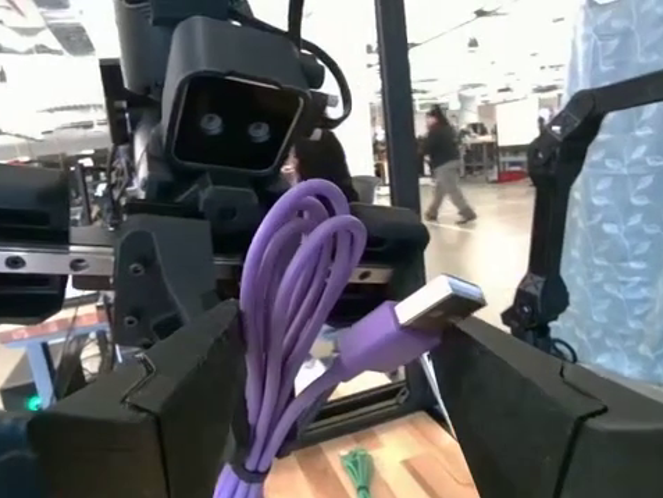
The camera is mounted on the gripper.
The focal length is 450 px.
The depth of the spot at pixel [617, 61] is 90.3 inches.
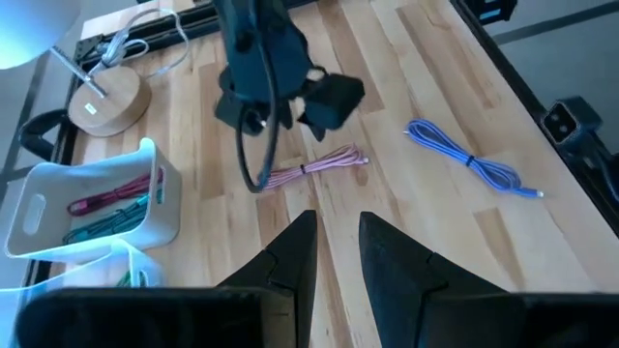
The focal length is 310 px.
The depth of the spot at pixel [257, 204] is 17.7 inches.
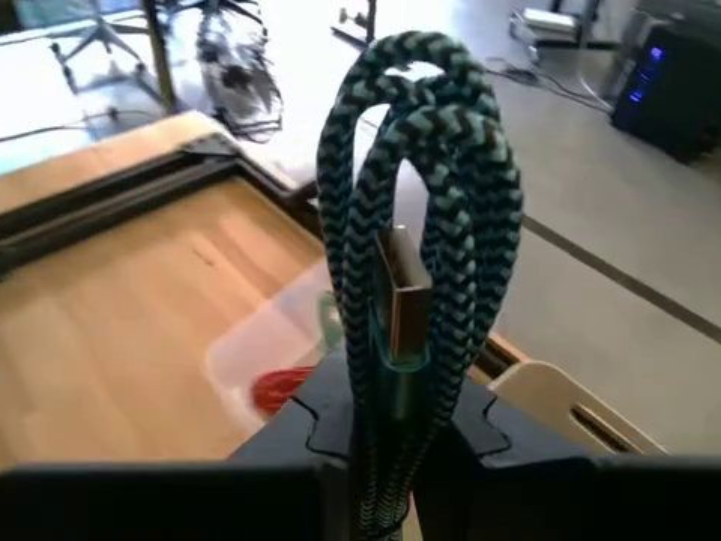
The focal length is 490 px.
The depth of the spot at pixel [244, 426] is 15.0 inches.
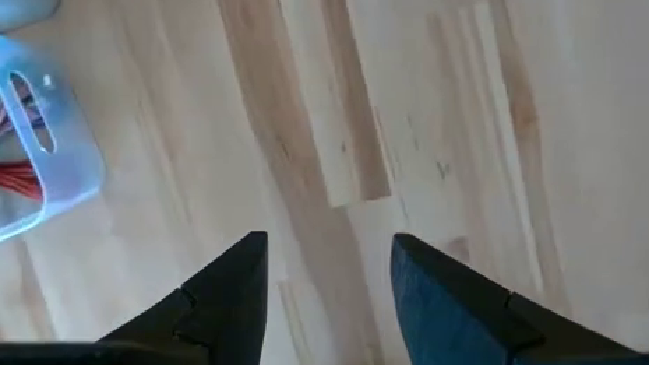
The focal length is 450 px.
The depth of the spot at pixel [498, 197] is 12.6 inches.
